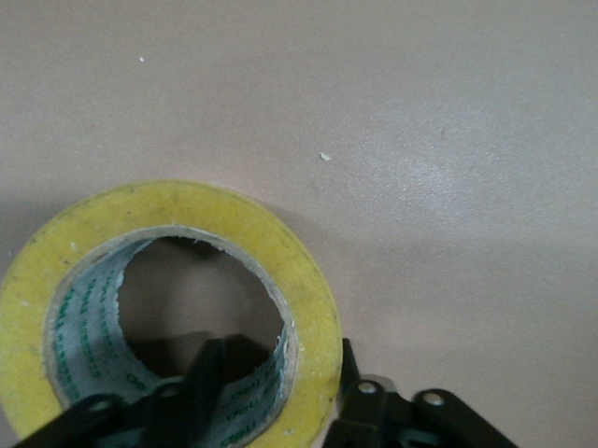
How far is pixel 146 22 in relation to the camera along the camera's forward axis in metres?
0.149

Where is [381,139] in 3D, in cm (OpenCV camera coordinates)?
(3.5, -3.8, 15.8)

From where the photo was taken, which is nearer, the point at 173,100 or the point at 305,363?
the point at 305,363

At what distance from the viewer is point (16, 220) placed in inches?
5.92

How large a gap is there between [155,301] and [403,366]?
115 millimetres

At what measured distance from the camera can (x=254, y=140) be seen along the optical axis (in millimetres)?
155

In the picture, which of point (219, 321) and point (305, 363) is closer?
point (305, 363)

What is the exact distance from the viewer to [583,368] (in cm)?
17.1

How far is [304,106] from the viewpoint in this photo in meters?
0.155

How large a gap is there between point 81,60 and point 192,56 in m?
0.045

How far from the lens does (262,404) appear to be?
0.442ft

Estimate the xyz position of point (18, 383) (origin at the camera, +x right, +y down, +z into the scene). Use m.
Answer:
(-0.090, 0.050, 0.114)

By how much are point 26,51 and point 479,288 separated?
220 mm

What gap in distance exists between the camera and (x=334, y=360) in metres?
0.124

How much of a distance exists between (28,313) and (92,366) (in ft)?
0.108

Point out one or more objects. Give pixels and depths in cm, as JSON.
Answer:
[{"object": "tape", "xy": [169, 309], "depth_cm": 15.8}]

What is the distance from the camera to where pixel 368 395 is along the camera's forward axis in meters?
0.111
